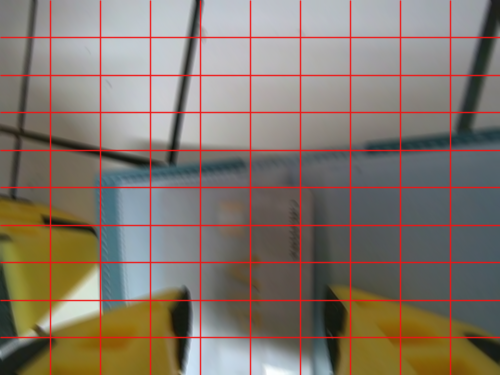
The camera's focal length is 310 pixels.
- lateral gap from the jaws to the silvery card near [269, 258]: Right: 0.4 cm
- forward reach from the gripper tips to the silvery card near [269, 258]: 1.0 cm
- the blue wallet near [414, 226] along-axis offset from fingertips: 0.8 cm
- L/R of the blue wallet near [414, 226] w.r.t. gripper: Right
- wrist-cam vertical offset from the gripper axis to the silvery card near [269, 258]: Up: 1.0 cm
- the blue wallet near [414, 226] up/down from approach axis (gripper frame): Up: 2.2 cm
